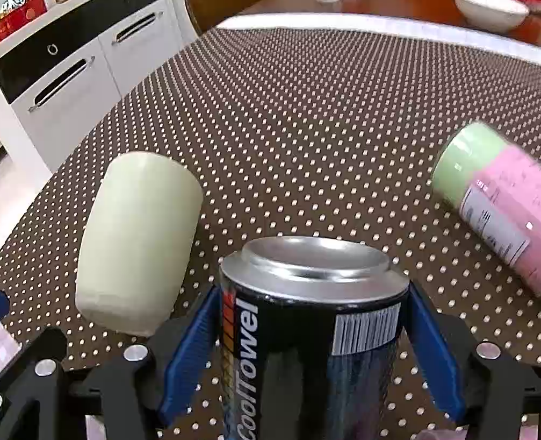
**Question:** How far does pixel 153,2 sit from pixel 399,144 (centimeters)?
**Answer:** 143.4 cm

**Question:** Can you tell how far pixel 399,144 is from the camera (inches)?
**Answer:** 11.4 in

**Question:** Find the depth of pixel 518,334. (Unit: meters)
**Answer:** 0.165 m

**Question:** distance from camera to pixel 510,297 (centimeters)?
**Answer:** 18.1 cm

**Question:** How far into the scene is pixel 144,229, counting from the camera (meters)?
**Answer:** 0.190 m

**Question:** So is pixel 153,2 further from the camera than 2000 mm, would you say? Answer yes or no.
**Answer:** no

